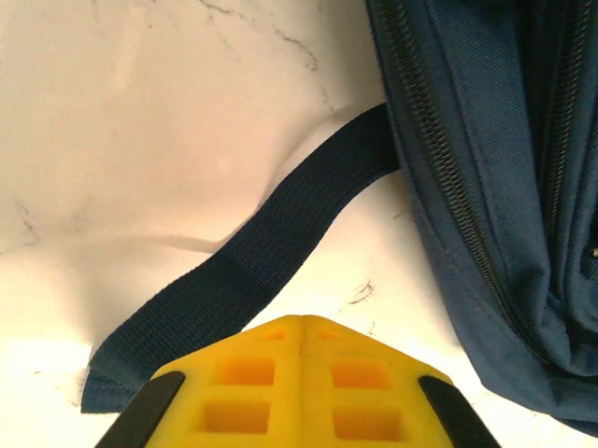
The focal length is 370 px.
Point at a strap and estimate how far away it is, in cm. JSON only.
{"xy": [208, 305], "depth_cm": 11.3}
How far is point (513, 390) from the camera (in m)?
0.171
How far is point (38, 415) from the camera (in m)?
0.109
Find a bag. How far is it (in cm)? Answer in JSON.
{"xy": [489, 123], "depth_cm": 10.7}
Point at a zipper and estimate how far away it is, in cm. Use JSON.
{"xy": [393, 22], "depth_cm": 9.7}
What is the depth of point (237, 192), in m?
0.121
